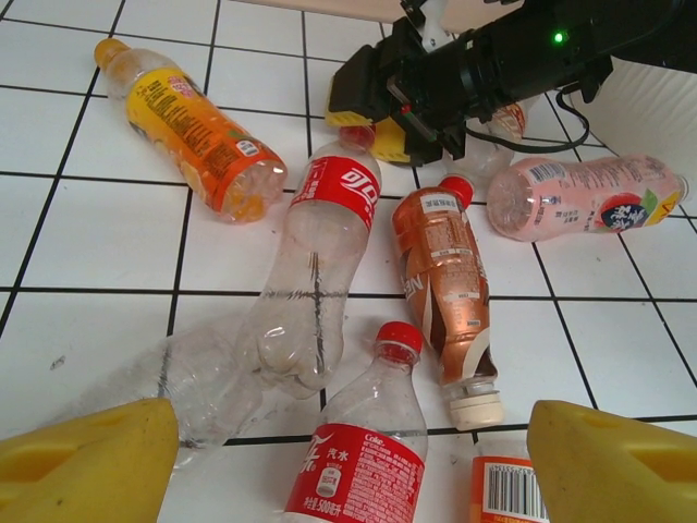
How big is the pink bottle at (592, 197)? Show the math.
Physical size ≈ 18.6 cm
Opposite edges: (487, 200), (686, 195)
Size in the image = sqrt((686 - 487)^2 + (200 - 195)^2) = 199 px
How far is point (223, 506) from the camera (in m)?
0.24
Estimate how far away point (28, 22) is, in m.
0.42
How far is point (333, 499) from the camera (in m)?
0.20
